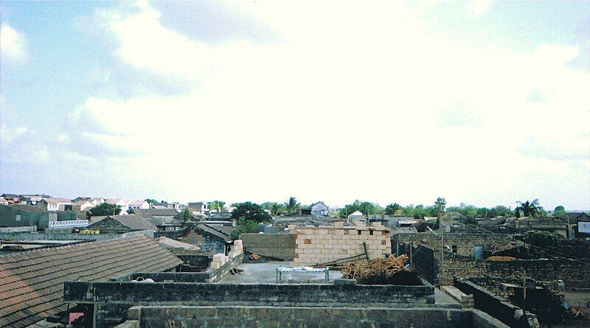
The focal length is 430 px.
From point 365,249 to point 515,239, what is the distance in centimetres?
2774

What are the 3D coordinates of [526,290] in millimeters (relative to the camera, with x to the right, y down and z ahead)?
(9997, 5453, 18656)

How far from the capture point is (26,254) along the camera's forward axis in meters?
12.9

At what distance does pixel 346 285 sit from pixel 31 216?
173 ft

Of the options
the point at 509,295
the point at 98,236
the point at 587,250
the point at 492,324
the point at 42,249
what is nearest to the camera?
the point at 492,324

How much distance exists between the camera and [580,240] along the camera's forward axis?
3484 centimetres

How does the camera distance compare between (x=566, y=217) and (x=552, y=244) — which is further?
(x=566, y=217)

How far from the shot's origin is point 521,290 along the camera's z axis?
18750 millimetres

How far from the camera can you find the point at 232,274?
1403 cm

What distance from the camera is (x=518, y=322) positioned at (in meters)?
11.9

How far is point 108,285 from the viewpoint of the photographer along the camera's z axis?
30.3ft

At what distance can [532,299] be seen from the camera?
18.8 meters

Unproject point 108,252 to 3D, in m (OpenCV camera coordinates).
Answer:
(-7.19, 3.40, 16.59)

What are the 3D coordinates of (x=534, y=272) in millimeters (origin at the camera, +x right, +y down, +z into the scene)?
(13182, 5972, 23766)

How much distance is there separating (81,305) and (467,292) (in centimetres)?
1287

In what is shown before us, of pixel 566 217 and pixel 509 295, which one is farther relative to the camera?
pixel 566 217

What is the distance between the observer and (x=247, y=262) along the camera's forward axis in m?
18.7

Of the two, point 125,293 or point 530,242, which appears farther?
point 530,242

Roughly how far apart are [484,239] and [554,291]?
46.7 feet

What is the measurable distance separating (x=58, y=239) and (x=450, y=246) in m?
26.3

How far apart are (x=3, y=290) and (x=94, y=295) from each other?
2961 millimetres

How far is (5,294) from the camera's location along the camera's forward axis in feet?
34.1

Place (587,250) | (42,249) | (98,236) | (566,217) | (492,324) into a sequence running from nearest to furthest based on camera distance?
(492,324) → (42,249) → (98,236) → (587,250) → (566,217)
